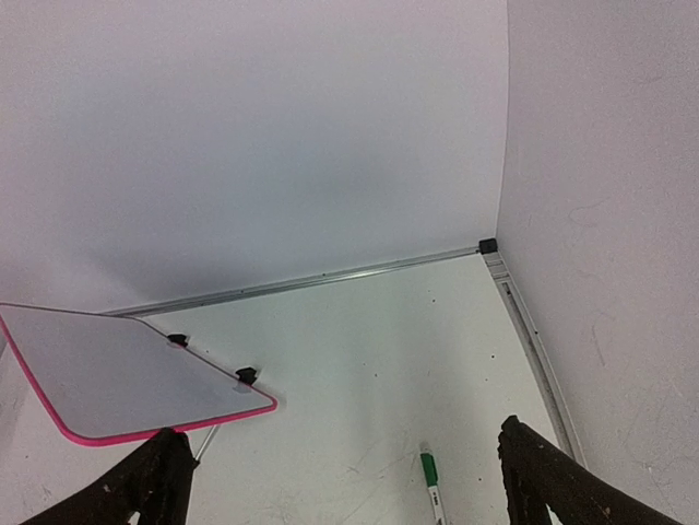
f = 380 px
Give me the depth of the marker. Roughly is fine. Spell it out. thirty-nine centimetres
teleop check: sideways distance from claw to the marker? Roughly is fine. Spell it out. ten centimetres to the right
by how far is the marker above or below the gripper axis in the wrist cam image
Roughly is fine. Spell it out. twenty-nine centimetres down
